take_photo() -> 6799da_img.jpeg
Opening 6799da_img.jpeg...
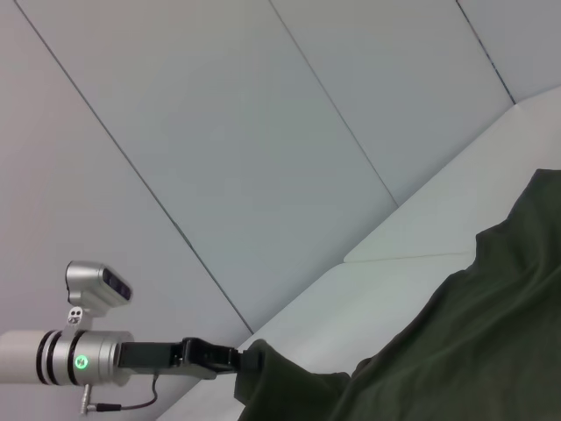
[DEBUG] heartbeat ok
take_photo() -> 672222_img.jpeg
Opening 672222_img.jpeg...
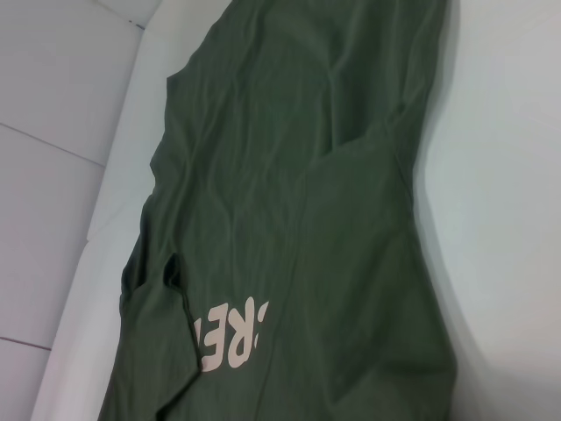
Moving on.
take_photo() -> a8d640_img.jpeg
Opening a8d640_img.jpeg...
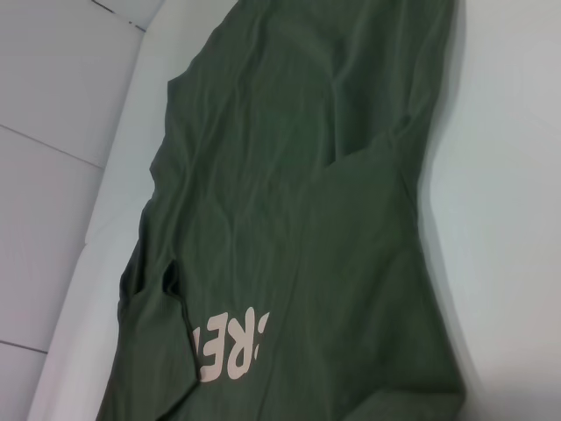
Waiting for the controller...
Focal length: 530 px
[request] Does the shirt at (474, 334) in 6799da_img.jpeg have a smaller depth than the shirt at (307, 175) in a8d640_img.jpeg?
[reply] No
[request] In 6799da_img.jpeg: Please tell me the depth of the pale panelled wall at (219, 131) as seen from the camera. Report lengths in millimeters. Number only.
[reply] 950
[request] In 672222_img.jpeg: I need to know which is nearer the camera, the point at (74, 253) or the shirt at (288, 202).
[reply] shirt at (288, 202)
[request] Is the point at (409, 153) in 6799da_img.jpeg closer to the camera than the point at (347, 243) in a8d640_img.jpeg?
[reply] No
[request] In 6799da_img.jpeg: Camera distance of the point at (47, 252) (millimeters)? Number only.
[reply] 829
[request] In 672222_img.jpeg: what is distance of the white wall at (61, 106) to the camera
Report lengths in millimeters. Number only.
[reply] 1138
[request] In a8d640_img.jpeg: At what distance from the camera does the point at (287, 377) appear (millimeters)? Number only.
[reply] 330
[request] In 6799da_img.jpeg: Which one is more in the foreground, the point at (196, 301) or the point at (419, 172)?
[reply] point at (196, 301)
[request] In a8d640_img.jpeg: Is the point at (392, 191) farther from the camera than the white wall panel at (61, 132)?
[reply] No
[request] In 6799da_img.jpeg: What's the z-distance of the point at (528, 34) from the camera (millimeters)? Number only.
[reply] 1092
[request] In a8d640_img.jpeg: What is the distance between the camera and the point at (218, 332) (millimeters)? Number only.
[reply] 435
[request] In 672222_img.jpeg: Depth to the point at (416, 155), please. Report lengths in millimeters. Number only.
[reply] 310
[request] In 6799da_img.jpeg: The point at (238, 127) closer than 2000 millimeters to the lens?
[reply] Yes
